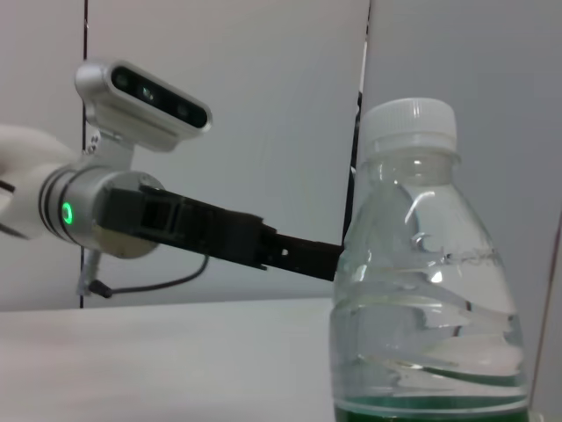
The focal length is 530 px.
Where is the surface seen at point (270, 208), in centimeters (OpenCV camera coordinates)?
(-2.5, -0.6, 82.7)

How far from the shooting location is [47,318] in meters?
0.696

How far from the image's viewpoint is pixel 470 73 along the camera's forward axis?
61.3 centimetres

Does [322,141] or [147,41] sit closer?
[147,41]

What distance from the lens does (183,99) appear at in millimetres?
343

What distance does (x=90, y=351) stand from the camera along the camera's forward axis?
2.023ft

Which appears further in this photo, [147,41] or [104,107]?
[147,41]

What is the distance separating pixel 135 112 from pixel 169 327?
42.8 cm

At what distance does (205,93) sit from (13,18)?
25.1cm

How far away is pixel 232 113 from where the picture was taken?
0.778 metres

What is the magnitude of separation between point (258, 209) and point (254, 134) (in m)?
0.116

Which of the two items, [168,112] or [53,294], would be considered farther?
[53,294]

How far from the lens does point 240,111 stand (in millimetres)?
781

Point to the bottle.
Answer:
(429, 291)

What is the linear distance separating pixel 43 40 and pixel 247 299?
0.463 m

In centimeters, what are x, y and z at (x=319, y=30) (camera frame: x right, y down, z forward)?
(4.8, -27.0, 79.4)

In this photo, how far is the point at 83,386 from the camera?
0.539m

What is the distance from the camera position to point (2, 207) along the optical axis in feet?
1.248
